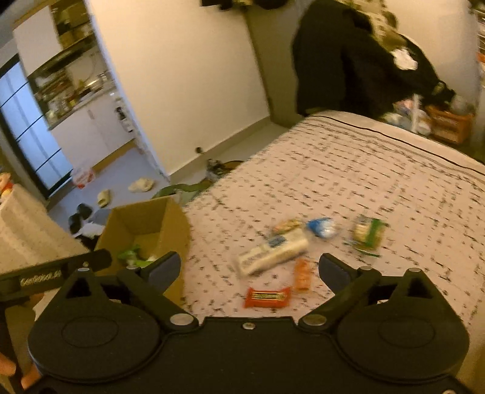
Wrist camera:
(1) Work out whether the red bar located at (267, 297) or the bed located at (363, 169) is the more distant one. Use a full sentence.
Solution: Of the red bar located at (267, 297) and the bed located at (363, 169), the camera is farther from the bed.
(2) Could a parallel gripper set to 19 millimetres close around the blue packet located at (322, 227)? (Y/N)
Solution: N.
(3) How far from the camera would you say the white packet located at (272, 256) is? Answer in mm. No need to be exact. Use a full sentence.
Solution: The white packet located at (272, 256) lies at roughly 324 millimetres from the camera.
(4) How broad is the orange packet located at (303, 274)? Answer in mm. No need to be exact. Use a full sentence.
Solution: Edge to edge, the orange packet located at (303, 274) spans 27 millimetres.
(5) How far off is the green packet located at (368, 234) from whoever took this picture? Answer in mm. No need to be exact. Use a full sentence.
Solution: The estimated depth of the green packet located at (368, 234) from the camera is 302 millimetres.
